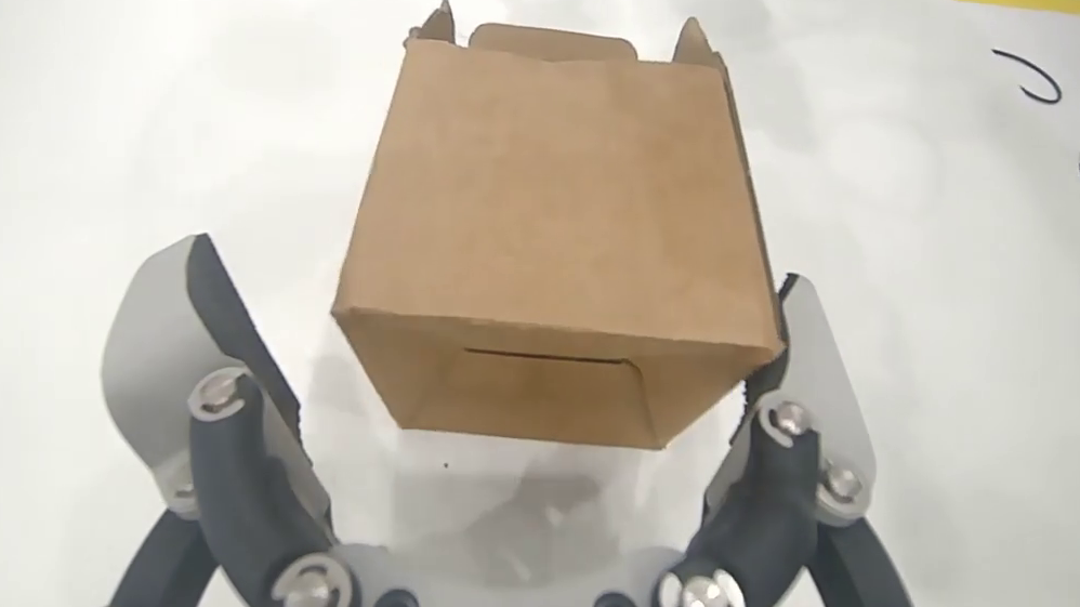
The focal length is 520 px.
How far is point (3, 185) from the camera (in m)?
0.204
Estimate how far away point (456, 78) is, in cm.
12.3
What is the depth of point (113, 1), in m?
0.277
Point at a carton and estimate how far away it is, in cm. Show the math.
Position in the image: (548, 235)
Edges: (357, 214), (764, 241)
Size in the image = √((764 - 357)² + (241 - 214)²) = 408 px
True size ≈ 7.9 cm
Depth = focal length × true size / size in the image = 520 × 7.9 / 408 = 10.1 cm
